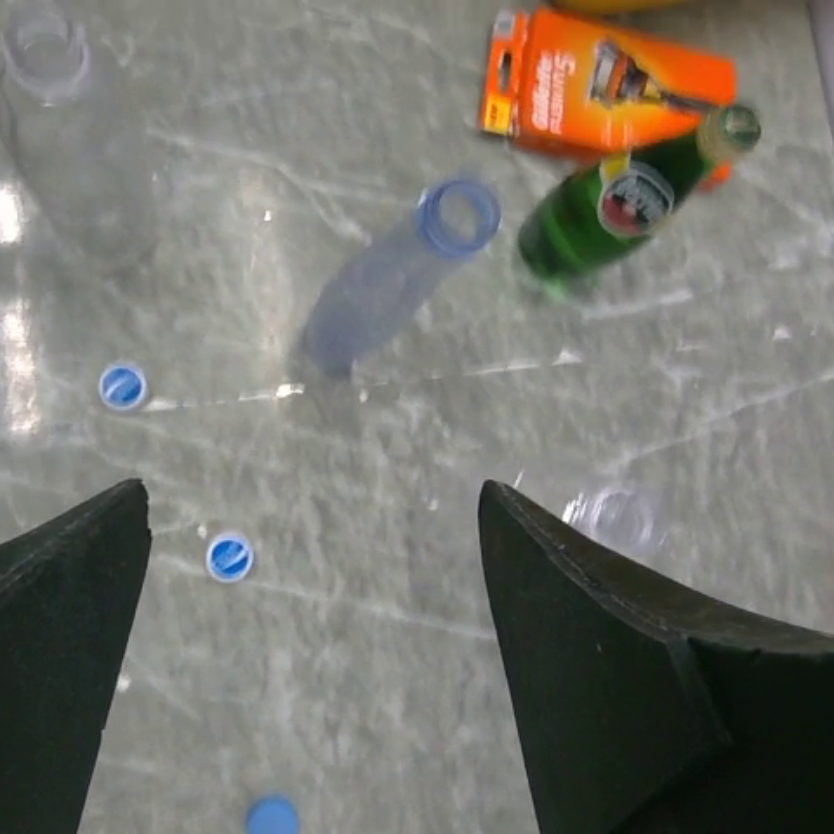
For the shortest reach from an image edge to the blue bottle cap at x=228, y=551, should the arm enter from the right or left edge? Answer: left
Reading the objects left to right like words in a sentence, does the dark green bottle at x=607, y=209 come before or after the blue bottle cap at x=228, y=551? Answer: after
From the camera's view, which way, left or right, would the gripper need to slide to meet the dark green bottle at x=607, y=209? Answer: right
